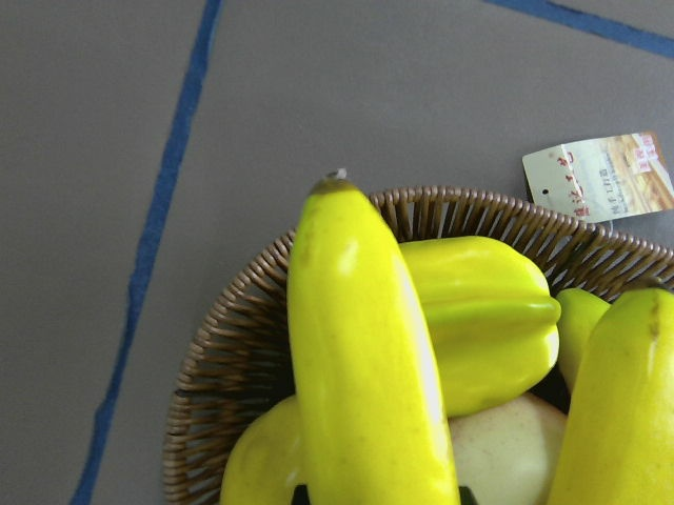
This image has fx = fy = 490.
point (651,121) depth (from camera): 25.3 cm
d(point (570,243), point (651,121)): 10.0 cm
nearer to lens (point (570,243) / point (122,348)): point (570,243)
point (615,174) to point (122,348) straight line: 26.3 cm
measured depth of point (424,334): 12.2 cm
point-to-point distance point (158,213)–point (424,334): 17.0 cm
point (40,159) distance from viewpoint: 24.2 cm
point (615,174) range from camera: 24.5 cm
